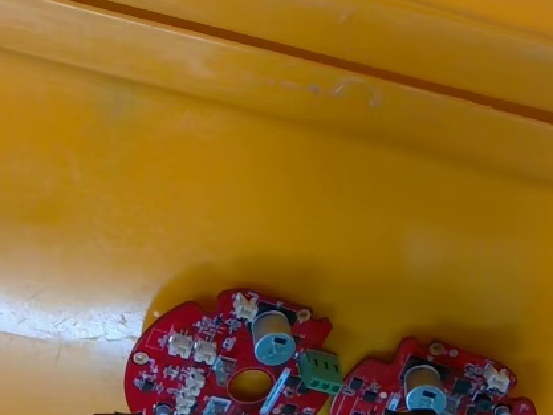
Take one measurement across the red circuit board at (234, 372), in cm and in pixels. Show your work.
Real size ≈ 7.3 cm
Endpoints: (128, 366), (299, 376)
Apparent size = √((299 − 128)² + (376 − 366)²) = 171 px
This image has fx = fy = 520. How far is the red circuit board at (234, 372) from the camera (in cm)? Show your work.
Distance = focal length × real size / apparent size = 520 × 7.3 / 171 = 22.2 cm
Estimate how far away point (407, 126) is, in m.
0.130
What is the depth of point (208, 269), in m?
0.217
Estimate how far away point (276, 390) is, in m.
0.231
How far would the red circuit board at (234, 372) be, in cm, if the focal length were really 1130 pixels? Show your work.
Distance = focal length × real size / apparent size = 1130 × 7.3 / 171 = 48.2 cm
